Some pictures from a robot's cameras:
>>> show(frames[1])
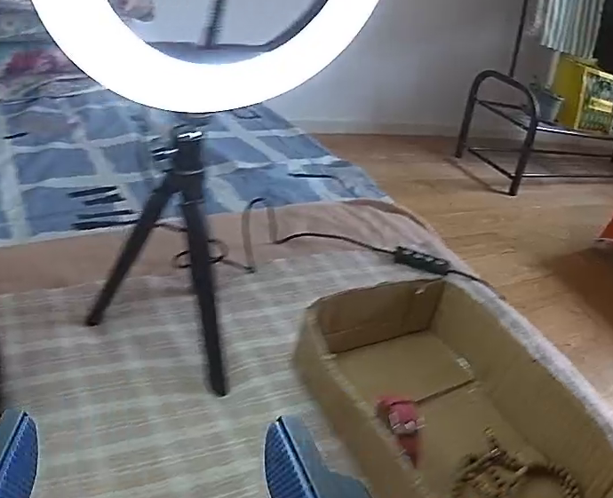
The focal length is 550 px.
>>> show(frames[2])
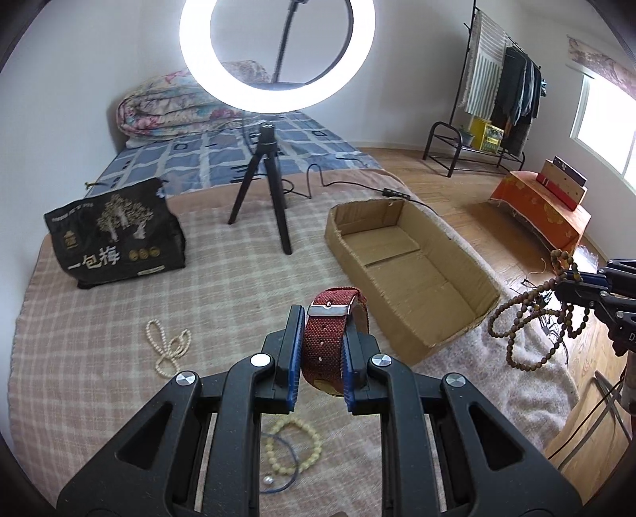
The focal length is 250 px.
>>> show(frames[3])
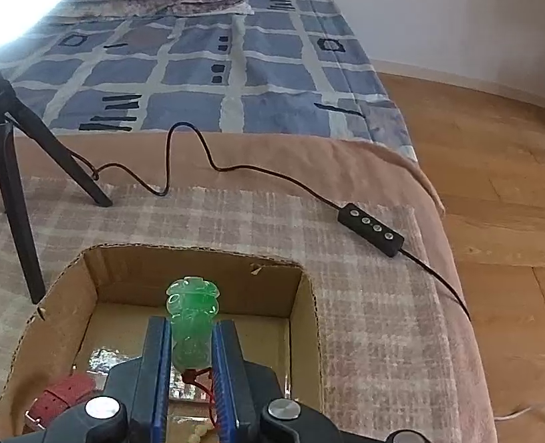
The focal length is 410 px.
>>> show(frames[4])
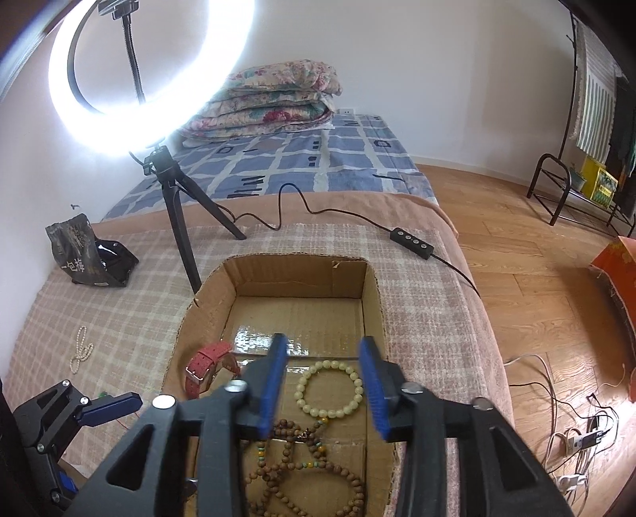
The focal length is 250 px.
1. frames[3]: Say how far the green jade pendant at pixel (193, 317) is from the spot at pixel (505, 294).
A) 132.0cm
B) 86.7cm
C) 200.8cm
B)
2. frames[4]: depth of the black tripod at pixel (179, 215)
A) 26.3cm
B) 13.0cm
A)
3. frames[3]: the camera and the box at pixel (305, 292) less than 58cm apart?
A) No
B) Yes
B)
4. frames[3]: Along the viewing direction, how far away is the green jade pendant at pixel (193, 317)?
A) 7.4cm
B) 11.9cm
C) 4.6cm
B)
